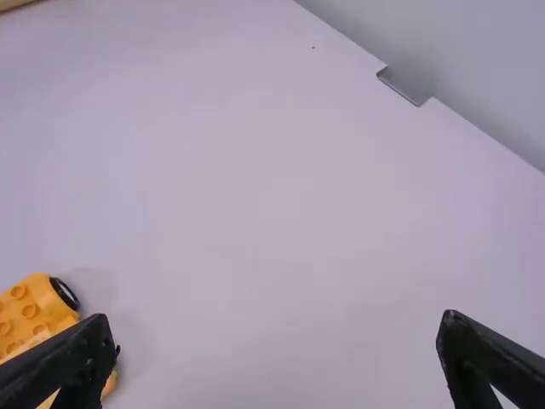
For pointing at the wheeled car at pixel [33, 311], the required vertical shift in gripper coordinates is down.
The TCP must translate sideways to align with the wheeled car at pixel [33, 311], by 15 cm to the left.
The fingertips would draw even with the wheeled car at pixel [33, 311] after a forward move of 8 cm.
